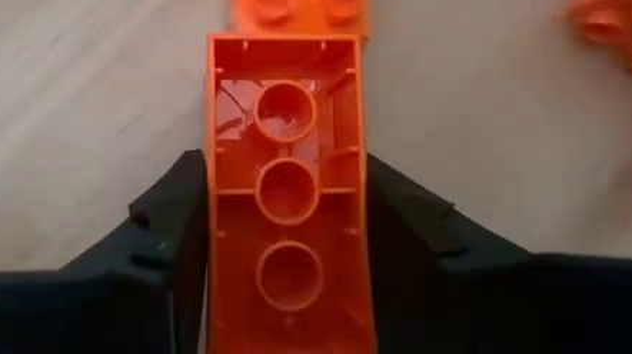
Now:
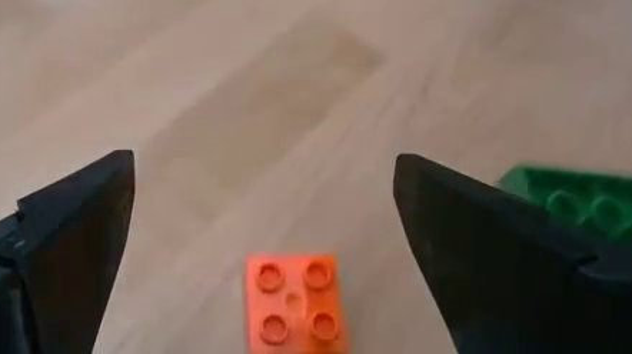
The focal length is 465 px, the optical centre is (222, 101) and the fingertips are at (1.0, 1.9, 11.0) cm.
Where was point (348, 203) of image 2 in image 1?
out of view
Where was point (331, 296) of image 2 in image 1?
out of view
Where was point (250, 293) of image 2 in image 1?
out of view
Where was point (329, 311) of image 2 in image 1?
out of view
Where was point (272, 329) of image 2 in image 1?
[269, 2]
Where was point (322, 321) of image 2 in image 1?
out of view
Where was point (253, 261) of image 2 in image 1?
out of view
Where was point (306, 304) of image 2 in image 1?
out of view
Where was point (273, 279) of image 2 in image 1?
out of view
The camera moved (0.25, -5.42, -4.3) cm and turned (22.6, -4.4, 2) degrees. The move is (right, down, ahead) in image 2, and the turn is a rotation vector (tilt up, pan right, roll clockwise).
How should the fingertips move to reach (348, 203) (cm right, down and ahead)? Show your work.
In image 1: out of view, so can't triangulate
Depth by eye ~ 19.3 cm
Right of the camera = (x - centre x) * depth / focal length = (348 - 222) * 19.3 / 465 = 5.2 cm
Down from the camera = (y - centre y) * depth / focal length = (203 - 101) * 19.3 / 465 = 4.2 cm
Offset = (right, down, depth) - fingertips = (5.2, 4.2, 19.3) - (1.0, 1.9, 11.0) = (4.2, 2.3, 8.3) cm
Between the fingers? no
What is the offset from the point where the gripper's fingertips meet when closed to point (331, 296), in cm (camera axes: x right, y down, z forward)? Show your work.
In image 1: out of view, so can't triangulate
Depth by eye ~ 15.4 cm
Right of the camera = (x - centre x) * depth / focal length = (331 - 222) * 15.4 / 465 = 3.6 cm
Down from the camera = (y - centre y) * depth / focal length = (296 - 101) * 15.4 / 465 = 6.5 cm
Offset = (right, down, depth) - fingertips = (3.6, 6.5, 15.4) - (1.0, 1.9, 11.0) = (2.6, 4.6, 4.4) cm
Between the fingers? no
